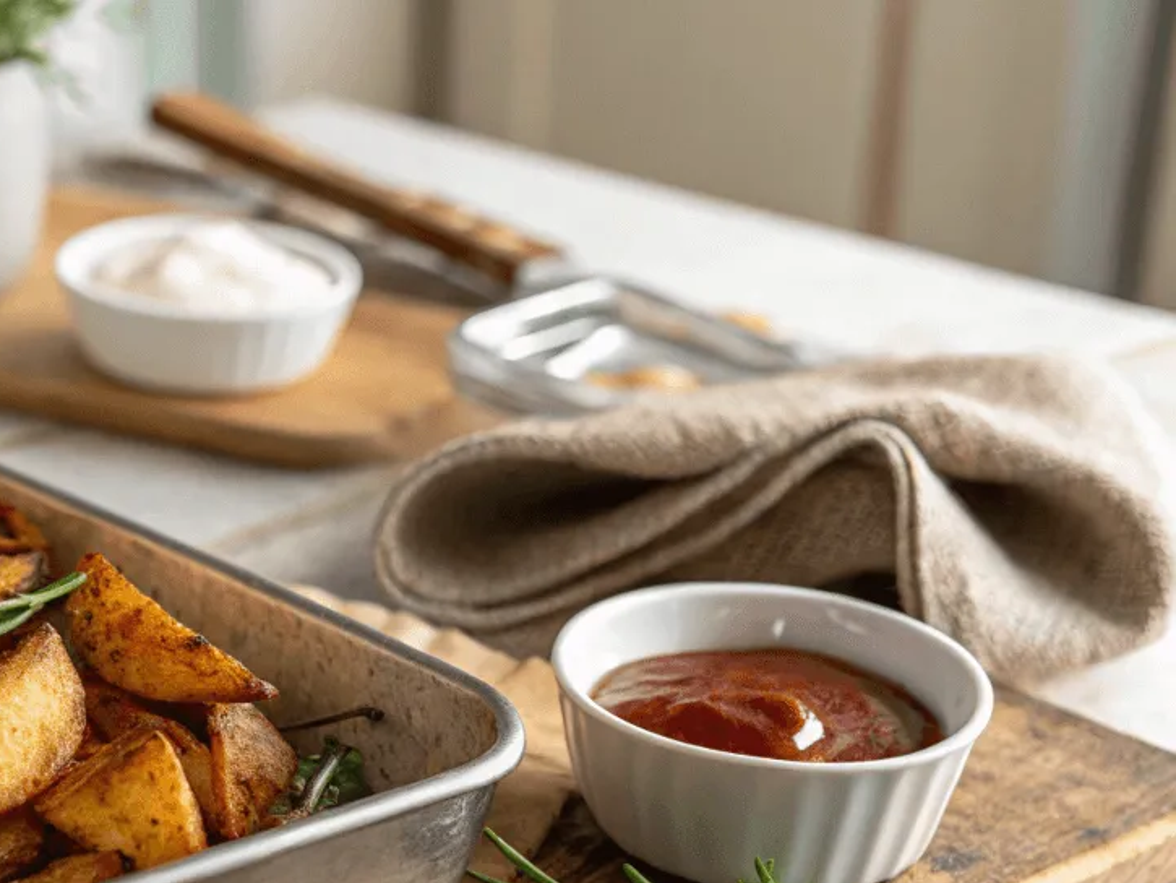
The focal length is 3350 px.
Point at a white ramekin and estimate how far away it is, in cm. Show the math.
Pixel: (766, 792)
Edge pixels: (563, 715), (964, 765)
Size in pixels = √((964 − 563)² + (765 − 715)²) = 404 px
Physical size ≈ 8.3 cm
Depth = focal length × physical size / size in pixels = 3350 × 8.3 / 404 = 68.8 cm
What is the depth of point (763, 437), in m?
0.824
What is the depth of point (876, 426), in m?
0.812
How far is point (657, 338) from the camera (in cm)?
104.6
